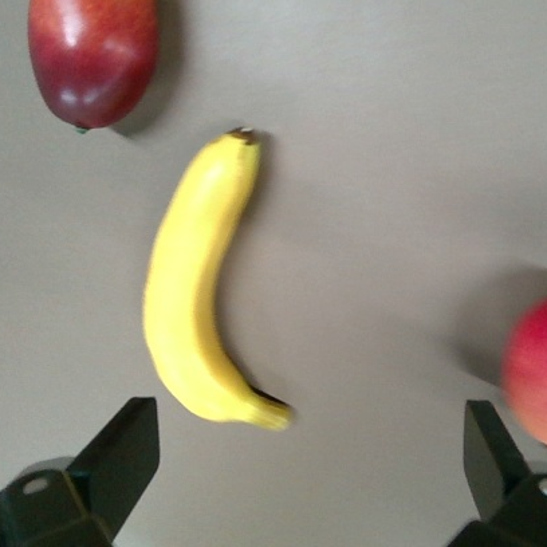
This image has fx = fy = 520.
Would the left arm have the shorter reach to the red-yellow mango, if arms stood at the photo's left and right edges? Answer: yes
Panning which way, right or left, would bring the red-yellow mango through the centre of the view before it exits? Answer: left
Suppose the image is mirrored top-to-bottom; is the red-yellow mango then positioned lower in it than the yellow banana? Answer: yes
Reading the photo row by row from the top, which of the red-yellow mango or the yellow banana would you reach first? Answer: the red-yellow mango
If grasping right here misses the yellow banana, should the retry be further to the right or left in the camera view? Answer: left
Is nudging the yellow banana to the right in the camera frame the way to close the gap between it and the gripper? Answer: yes
